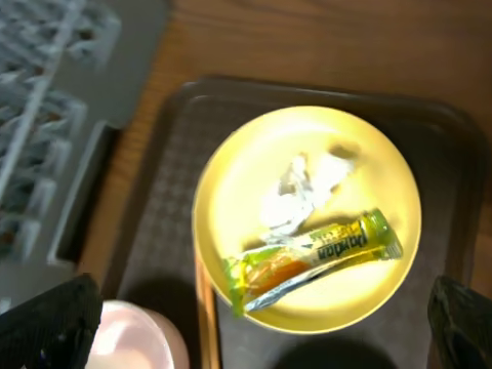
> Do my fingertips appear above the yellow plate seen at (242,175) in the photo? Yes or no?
no
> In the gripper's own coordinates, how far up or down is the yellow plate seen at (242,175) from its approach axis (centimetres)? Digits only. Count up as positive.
-4.7
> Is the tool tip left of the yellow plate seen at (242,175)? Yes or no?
no
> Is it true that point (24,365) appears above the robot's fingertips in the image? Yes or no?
no
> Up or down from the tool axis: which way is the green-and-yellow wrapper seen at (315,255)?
down
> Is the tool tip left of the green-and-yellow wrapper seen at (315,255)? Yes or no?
yes
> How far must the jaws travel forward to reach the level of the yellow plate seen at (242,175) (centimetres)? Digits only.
20.2
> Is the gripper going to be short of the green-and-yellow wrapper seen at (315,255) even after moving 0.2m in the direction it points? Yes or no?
no
